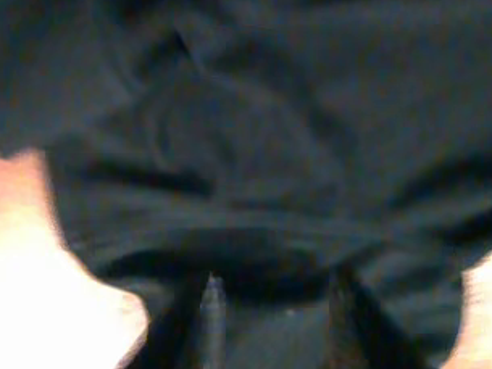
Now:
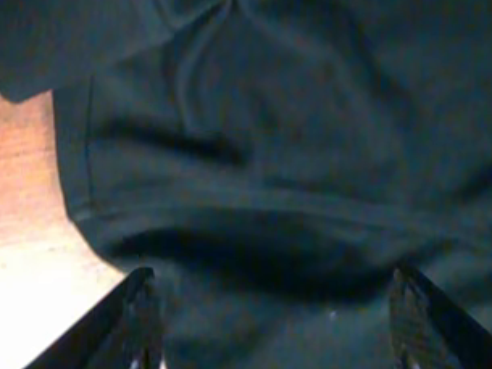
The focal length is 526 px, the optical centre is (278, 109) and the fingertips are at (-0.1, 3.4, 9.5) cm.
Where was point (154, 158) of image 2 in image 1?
[134, 194]
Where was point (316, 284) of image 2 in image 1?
[277, 287]
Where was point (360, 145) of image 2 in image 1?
[307, 170]
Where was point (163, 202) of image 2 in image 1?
[145, 229]
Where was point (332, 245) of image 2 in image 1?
[289, 253]
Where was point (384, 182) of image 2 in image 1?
[329, 199]
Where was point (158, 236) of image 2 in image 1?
[143, 257]
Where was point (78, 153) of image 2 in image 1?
[69, 196]
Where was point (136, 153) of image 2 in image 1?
[118, 192]
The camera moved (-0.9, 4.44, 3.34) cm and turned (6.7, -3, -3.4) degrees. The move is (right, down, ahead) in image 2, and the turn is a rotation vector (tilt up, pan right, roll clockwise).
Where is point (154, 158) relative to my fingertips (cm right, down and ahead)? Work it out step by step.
Same point in image 1: (134, 194)
Lens distortion: small
Without the rotation = (134, 194) rotated by (-6.7, 3, 3.4) degrees = (153, 249)
Disparity in y = 249 - 158 = 91 px
Pixels from centre = 249 - 109 = 140 px
Depth = (focal length * move down - pixels from centre * move ahead) / disparity = (526 * 4.44 - 140 * 3.34) / 91 = (2335.44 - 467.6) / 91 = 1867.84 / 91 = 20.5 cm
Right of the camera = (x - centre x) * depth / focal length = (154 - 278) * 20.5 / 526 = -4.8 cm
Down from the camera = (y - centre y) * depth / focal length = (158 - 109) * 20.5 / 526 = 1.9 cm
From the fingertips = (right, down, depth) - fingertips = (-4.8, 1.9, 20.5) - (-0.1, 3.4, 9.5) = (-4.7, -1.5, 11.0) cm
Would the fingertips close on that exact spot? no
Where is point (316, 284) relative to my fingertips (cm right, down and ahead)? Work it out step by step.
Same point in image 1: (277, 287)
Lens distortion: small
Without the rotation = (277, 287) rotated by (-6.7, 3, 3.4) degrees = (292, 359)
Disparity in y = 359 - 284 = 75 px
Pixels from centre = 359 - 109 = 250 px
Depth = (focal length * move down - pixels from centre * move ahead) / disparity = (526 * 4.44 - 250 * 3.34) / 75 = (2335.44 - 835) / 75 = 1500.44 / 75 = 20.0 cm
Right of the camera = (x - centre x) * depth / focal length = (316 - 278) * 20.0 / 526 = 1.4 cm
Down from the camera = (y - centre y) * depth / focal length = (284 - 109) * 20.0 / 526 = 6.7 cm
From the fingertips = (right, down, depth) - fingertips = (1.4, 6.7, 20.0) - (-0.1, 3.4, 9.5) = (1.5, 3.3, 10.5) cm
Would the fingertips close on that exact spot? no
